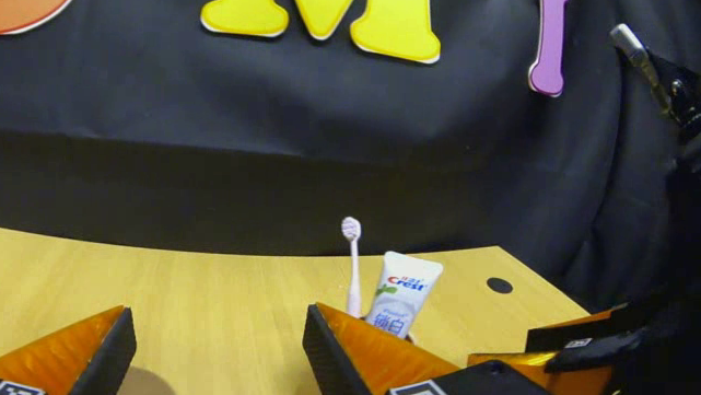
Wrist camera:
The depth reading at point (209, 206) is 47.4 cm.
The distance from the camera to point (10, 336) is 19.5 cm.
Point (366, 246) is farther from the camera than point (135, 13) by 30.2 cm.
